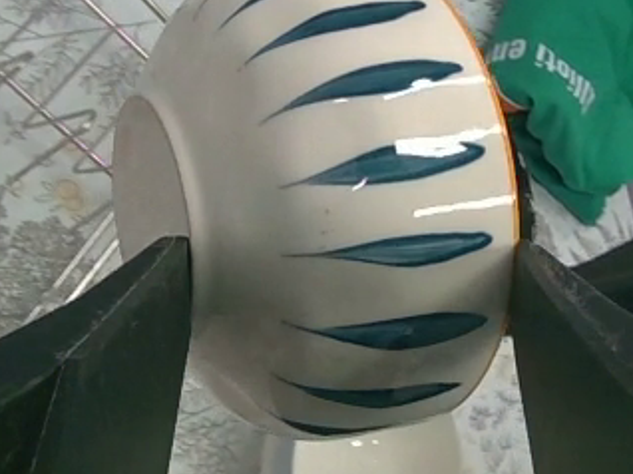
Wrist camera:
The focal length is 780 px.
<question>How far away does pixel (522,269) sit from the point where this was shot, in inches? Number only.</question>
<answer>5.3</answer>
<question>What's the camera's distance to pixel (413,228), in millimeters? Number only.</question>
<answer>133</answer>
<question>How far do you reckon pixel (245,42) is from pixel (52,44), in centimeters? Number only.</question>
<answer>28.8</answer>
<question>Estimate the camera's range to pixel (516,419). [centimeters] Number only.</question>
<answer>57.5</answer>
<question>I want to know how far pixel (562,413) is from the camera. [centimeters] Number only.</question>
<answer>11.0</answer>
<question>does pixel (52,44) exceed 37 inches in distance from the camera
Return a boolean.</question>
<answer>False</answer>
